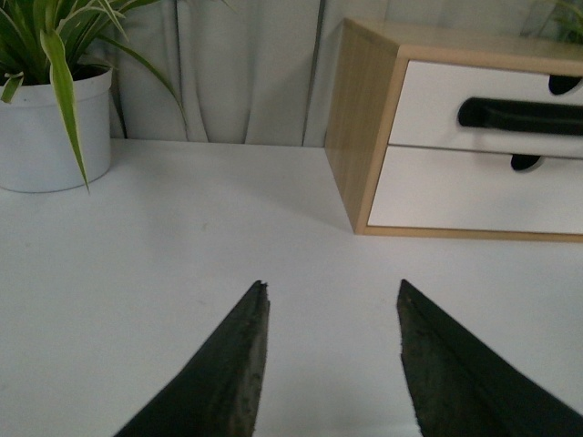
Q1. How far from the camera would you say the point at (182, 385) is? Round it.
A1. approx. 6 centimeters

Q2. Let me know the depth of the point at (166, 36). Round it.
A2. approx. 52 centimeters

Q3. What is the depth value of the point at (378, 248)? Round it.
A3. approx. 42 centimeters

Q4. which is nearer, the point at (506, 397) or the point at (347, 147)
A4. the point at (506, 397)

Q5. Which would the camera see as farther away: the point at (322, 353) or the point at (384, 289)?
A5. the point at (384, 289)

